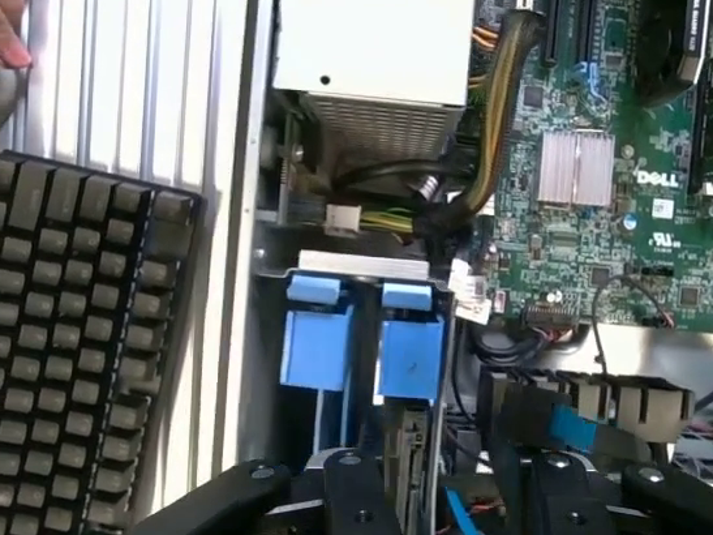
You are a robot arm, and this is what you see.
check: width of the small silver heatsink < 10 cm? Yes.
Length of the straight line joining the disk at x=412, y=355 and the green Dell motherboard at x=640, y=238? 20.8 cm.
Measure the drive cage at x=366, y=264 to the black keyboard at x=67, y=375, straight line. 23.3 cm.
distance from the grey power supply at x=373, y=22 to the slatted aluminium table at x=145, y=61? 23.5 cm.
